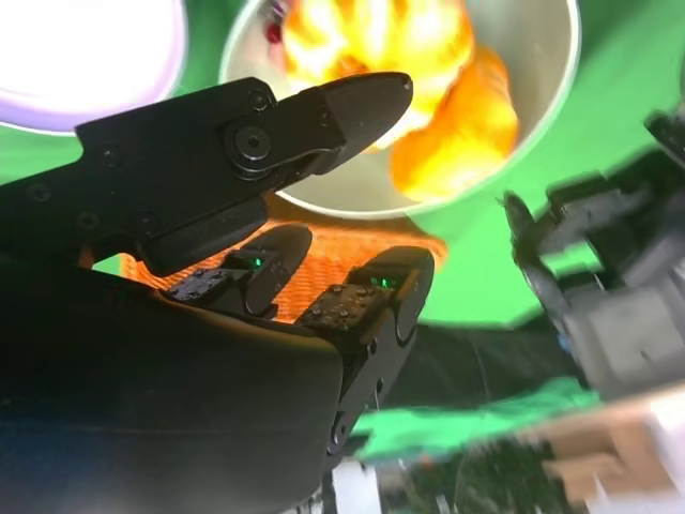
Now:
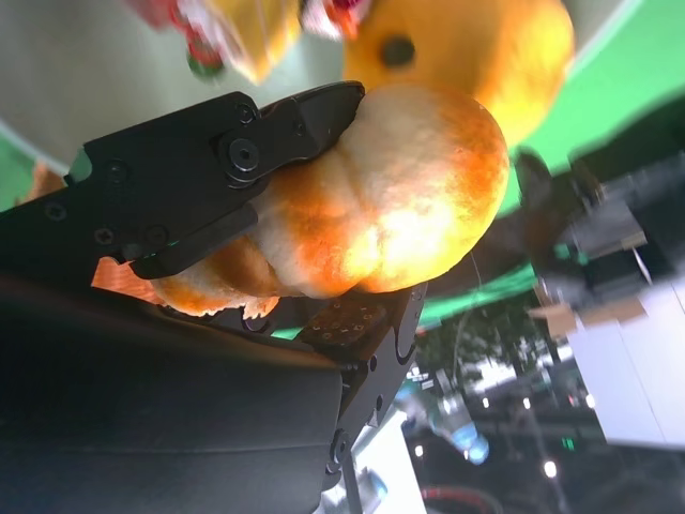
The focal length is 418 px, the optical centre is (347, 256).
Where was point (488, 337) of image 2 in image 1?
[499, 499]
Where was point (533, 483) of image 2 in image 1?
out of view
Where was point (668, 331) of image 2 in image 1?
out of view
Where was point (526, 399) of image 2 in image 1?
out of view
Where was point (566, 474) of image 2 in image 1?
out of view
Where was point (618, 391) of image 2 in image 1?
out of view
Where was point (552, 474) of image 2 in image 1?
out of view
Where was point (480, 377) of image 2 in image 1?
out of view
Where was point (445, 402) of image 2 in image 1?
out of view
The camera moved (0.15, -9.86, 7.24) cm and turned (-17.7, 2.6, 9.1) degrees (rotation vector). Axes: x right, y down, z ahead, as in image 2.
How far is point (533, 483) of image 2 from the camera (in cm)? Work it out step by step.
Match in image 1: out of view, so can't triangulate
Depth ≈ 445.5 cm
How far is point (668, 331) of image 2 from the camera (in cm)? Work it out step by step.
Match in image 1: out of view, so can't triangulate
Depth ≈ 208.6 cm
